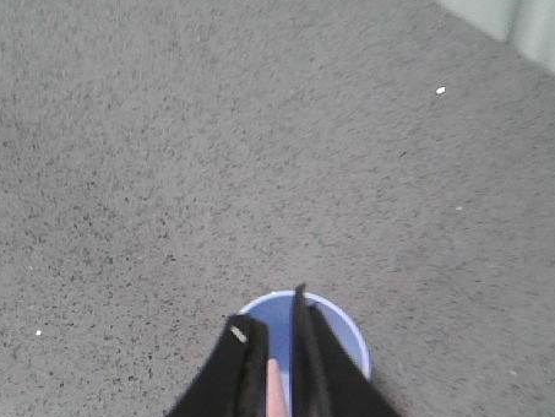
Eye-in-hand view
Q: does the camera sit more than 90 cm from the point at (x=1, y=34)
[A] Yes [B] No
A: B
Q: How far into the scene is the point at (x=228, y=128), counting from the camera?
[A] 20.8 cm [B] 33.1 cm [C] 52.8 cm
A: C
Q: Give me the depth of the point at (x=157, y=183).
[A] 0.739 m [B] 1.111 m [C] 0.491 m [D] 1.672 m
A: C
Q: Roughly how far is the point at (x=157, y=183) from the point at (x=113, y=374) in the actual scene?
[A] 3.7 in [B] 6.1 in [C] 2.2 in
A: B
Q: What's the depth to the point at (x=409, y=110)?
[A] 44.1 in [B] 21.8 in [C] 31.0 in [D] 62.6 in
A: B
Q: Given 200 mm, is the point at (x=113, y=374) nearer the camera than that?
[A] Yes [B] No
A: B
